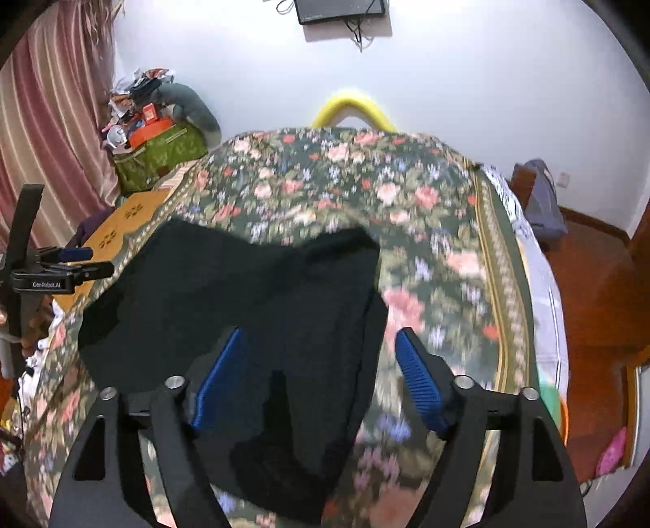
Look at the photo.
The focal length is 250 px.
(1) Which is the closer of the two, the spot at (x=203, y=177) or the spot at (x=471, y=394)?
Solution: Of the spot at (x=203, y=177) and the spot at (x=471, y=394), the camera is closer to the spot at (x=471, y=394).
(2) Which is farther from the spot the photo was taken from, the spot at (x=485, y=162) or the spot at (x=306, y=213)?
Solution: Seen from the camera, of the spot at (x=485, y=162) and the spot at (x=306, y=213) the further one is the spot at (x=485, y=162).
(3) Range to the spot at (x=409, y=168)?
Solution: The z-distance from the camera to the spot at (x=409, y=168) is 42cm.
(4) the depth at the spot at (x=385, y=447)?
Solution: From the lens, the spot at (x=385, y=447) is about 13cm away.
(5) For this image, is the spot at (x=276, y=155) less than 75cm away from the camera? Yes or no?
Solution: Yes
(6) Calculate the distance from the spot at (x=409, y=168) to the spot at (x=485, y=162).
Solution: The actual distance between the spot at (x=409, y=168) and the spot at (x=485, y=162) is close to 102cm.
